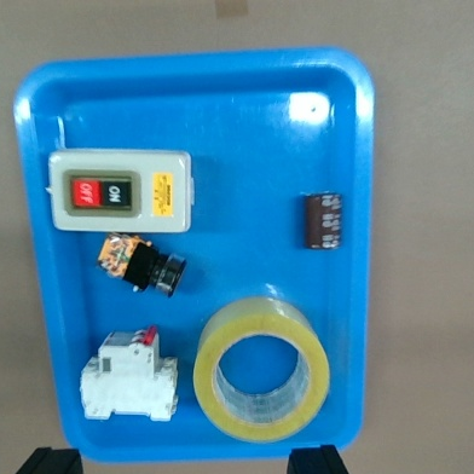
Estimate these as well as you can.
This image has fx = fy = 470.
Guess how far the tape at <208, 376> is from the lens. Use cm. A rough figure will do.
38 cm

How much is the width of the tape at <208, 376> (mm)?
109 mm

